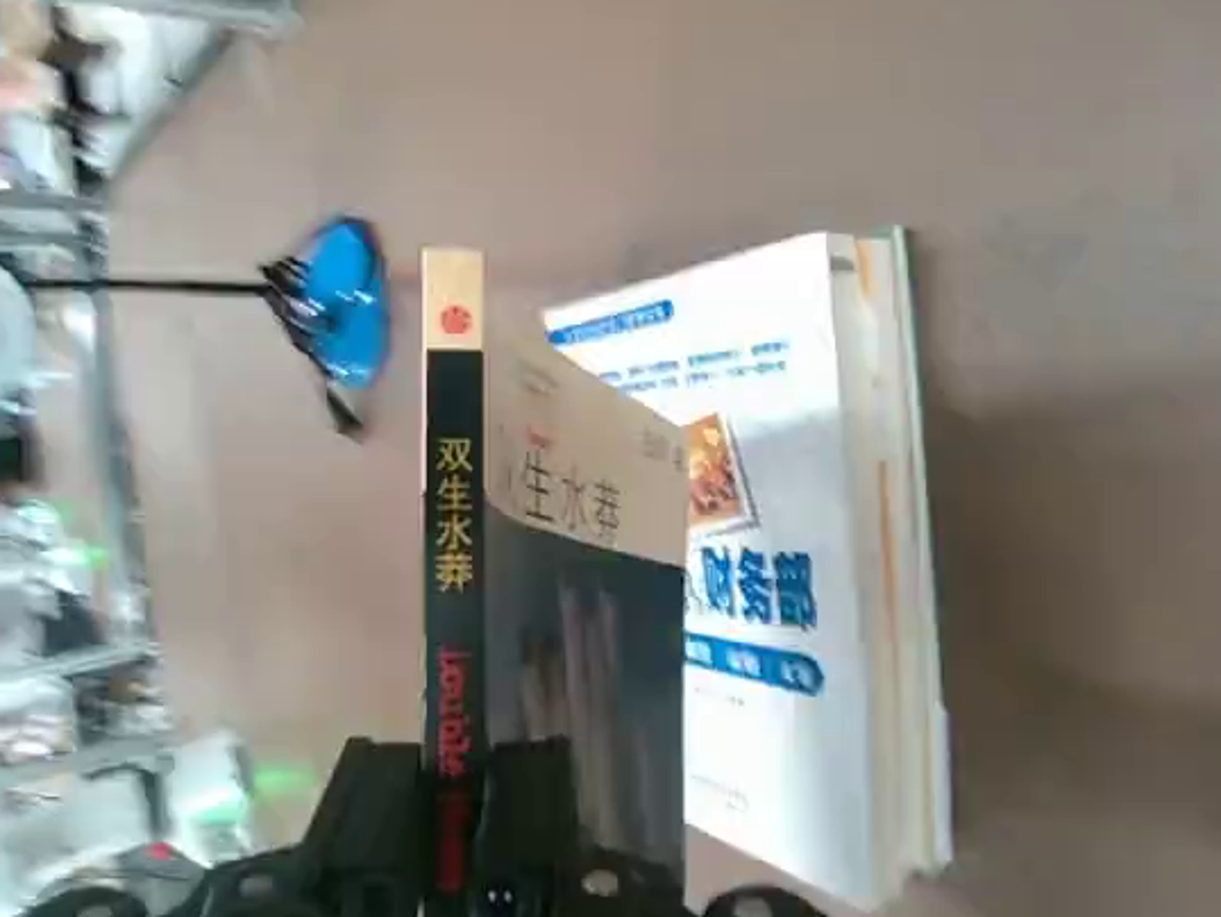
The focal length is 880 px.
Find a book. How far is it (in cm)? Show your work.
Position in the image: (777, 350)
Edges: (718, 262), (900, 885)
Apparent size = √((900 - 718)² + (885 - 262)²) = 649 px
Real size ≈ 23.7 cm
Depth = focal length · real size / apparent size = 880 · 23.7 / 649 = 32.1 cm
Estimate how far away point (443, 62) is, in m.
0.569
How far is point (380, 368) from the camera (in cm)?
71.8
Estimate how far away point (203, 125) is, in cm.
106.7
